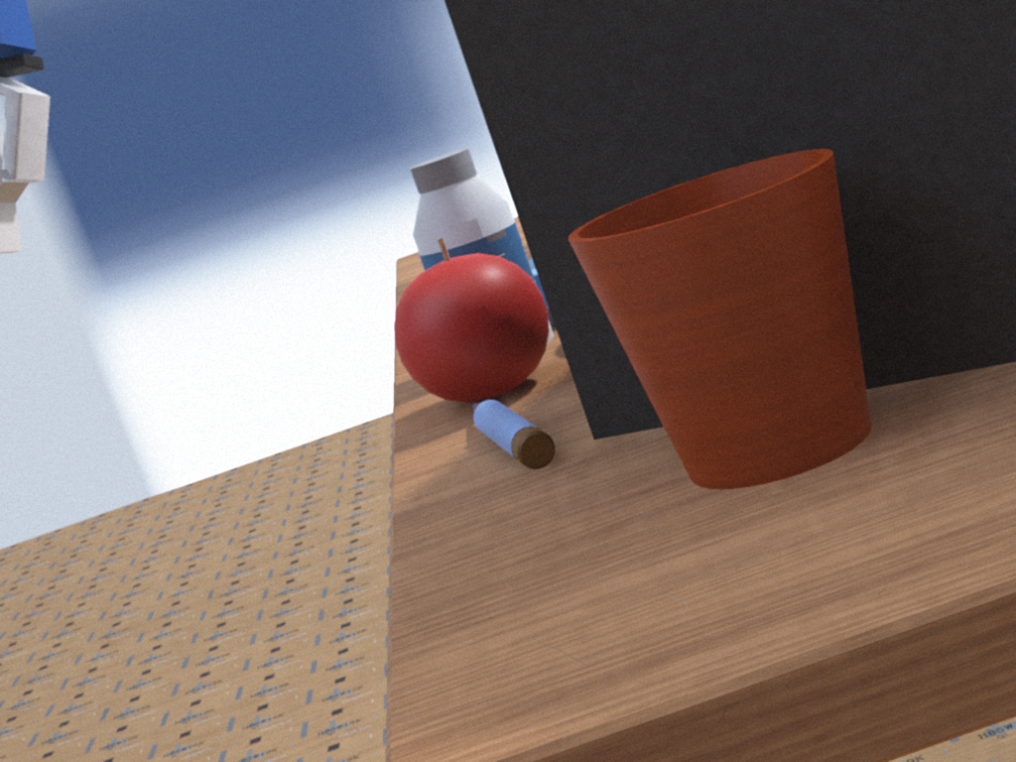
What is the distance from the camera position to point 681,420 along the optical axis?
45.8cm

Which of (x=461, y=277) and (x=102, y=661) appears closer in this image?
(x=461, y=277)

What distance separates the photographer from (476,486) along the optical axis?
1.827ft

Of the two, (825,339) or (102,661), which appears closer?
(825,339)

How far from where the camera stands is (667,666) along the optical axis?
354 mm

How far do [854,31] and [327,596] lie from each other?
3.173 metres

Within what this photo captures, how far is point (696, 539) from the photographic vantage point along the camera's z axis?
0.428 m

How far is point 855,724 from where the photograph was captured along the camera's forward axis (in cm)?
33.8

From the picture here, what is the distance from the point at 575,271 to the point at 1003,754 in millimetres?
1615

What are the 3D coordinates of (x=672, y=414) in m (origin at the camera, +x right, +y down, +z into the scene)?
(0.048, 0.010, 0.460)

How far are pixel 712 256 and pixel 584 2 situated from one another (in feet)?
0.408

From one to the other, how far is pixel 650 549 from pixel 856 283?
12.4cm

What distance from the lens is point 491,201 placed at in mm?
756

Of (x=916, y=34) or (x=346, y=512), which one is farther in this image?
(x=346, y=512)

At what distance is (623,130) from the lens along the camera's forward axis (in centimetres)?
51.9

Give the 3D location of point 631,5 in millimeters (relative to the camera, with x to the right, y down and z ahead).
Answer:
(39, -119, 503)

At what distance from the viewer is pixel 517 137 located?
53.8cm
